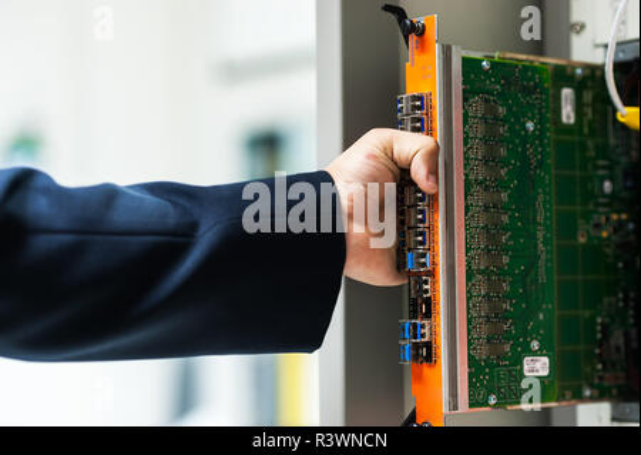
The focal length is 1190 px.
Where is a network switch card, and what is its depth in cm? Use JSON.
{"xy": [516, 233], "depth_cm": 80.9}
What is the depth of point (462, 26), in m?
0.861
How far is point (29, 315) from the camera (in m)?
0.684
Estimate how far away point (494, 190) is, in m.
0.792
